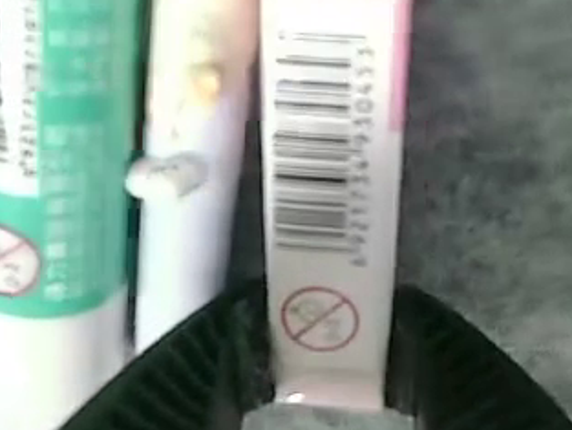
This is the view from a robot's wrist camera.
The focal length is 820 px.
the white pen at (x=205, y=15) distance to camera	9.2 cm
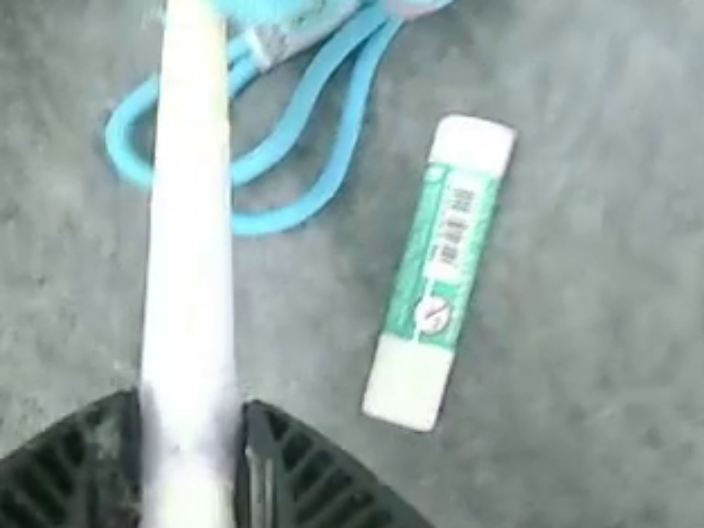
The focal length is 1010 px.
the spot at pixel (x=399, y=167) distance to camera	27.8 cm
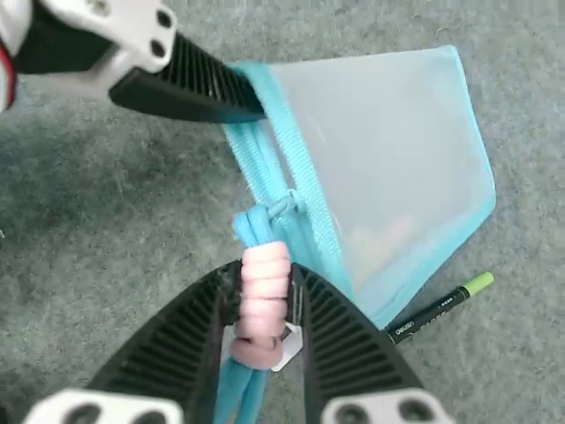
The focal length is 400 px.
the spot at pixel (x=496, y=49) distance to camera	32.9 cm
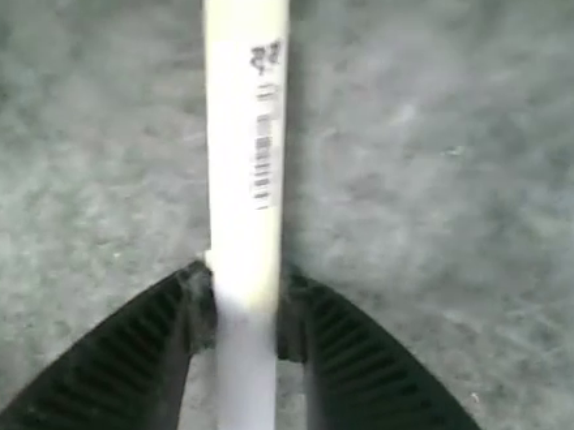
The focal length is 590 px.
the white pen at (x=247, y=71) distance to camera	8.2 cm
